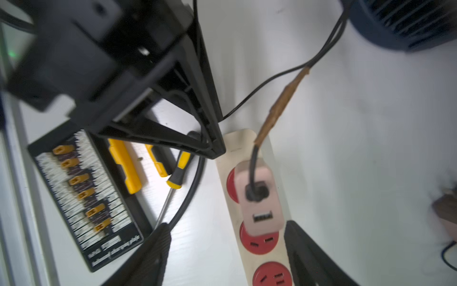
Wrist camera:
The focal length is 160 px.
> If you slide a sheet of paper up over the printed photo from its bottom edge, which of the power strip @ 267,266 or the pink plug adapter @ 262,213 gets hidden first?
The power strip
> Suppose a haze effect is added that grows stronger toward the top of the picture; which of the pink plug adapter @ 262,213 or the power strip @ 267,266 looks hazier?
The pink plug adapter
